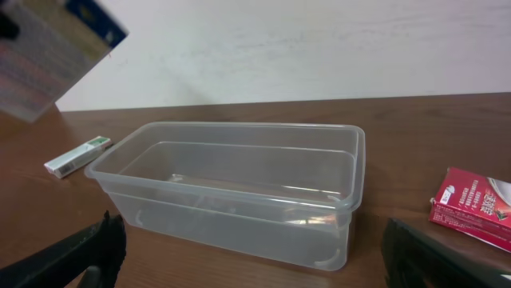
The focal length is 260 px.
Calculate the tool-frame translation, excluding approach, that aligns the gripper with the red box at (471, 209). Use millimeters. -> Right: 209 mm / down: 89 mm.
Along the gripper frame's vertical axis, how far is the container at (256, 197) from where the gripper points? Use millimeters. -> Down: 61 mm.
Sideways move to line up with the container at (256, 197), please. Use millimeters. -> Right: 2 mm.
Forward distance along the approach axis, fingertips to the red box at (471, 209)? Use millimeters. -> 127 mm.
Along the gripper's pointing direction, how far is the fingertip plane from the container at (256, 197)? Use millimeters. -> 108 mm.
